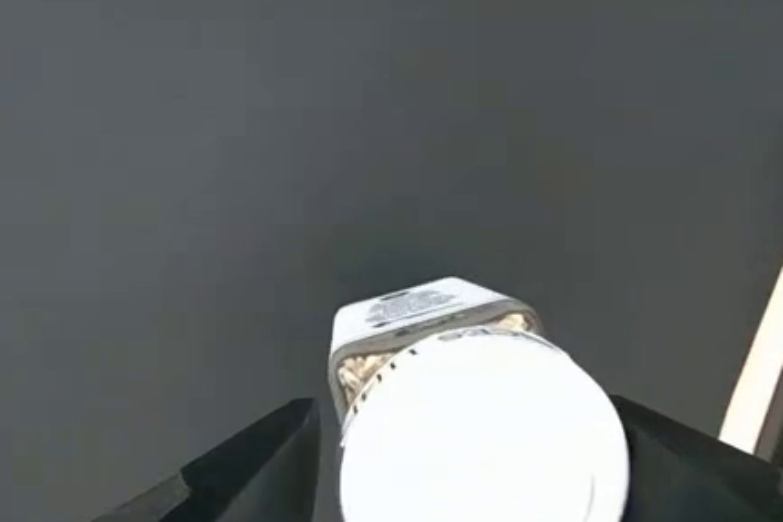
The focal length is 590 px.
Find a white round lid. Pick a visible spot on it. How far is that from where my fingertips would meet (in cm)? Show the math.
Where the fingertips would meet: at (450, 427), depth ~ 11.0 cm
White round lid: at (485, 473), depth ~ 8.7 cm
Ahead = object depth - fingertip depth = 8.7 - 11.0 = -2.3 cm
Right of the fingertips ~ 0.3 cm
Down from the fingertips ~ 0.3 cm
Straight-line distance = sqrt(ahead**2 + right**2 + down**2) = sqrt((-2.3)**2 + 0.3**2 + 0.3**2) = 2.3 cm
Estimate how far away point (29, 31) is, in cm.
16.5
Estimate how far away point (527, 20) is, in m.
0.178
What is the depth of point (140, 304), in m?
0.179
